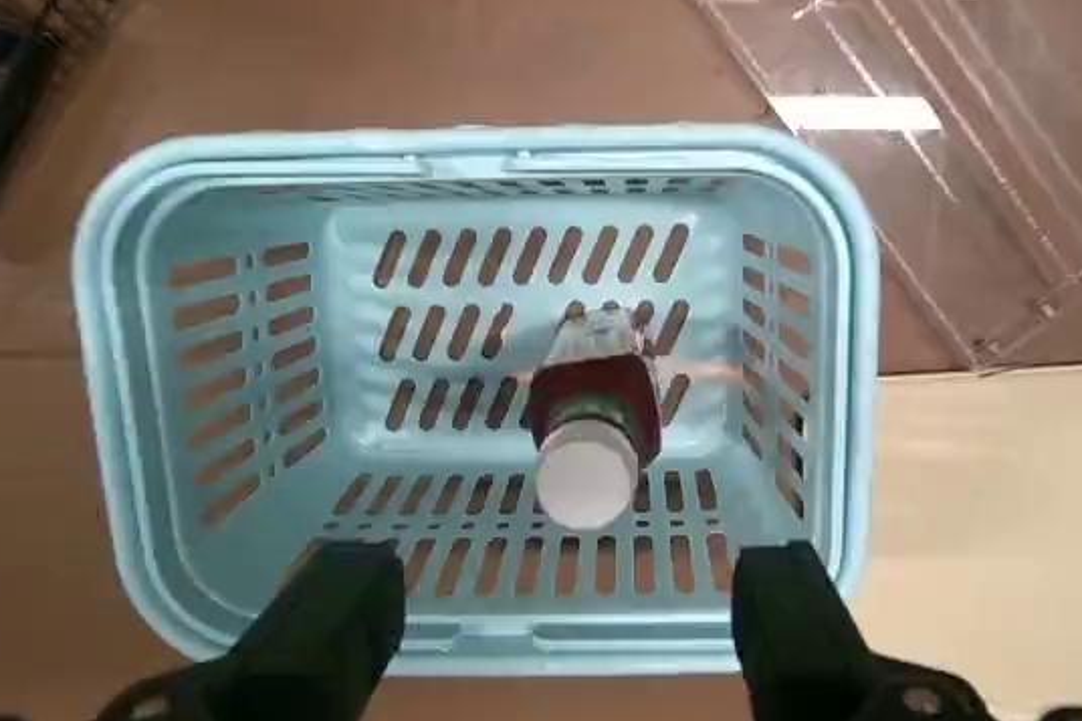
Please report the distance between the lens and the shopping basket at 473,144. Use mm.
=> 301 mm
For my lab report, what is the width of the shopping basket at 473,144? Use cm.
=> 32.2 cm
